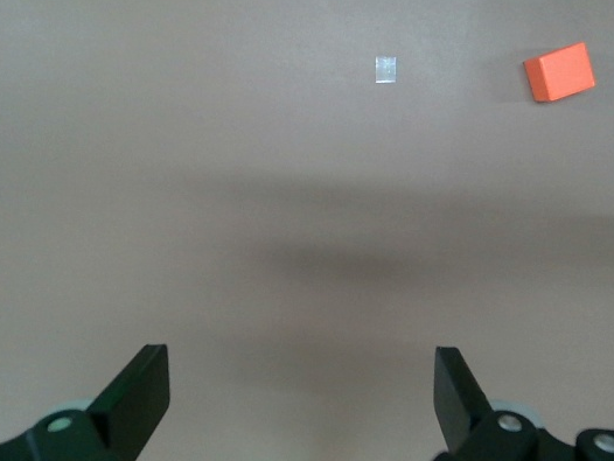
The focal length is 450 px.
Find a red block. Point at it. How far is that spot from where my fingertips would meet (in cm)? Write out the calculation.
Where the fingertips would meet: at (303, 357), depth ~ 16.4 cm
Red block: at (559, 72), depth ~ 48.1 cm
Ahead = object depth - fingertip depth = 48.1 - 16.4 = 31.7 cm
Right of the fingertips ~ 25.4 cm
Down from the fingertips ~ -18.3 cm
Straight-line distance = sqrt(ahead**2 + right**2 + down**2) = sqrt(31.7**2 + 25.4**2 + (-18.3)**2) = 44.6 cm
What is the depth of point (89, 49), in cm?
55.8
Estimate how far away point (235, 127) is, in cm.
56.4
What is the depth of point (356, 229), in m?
0.576
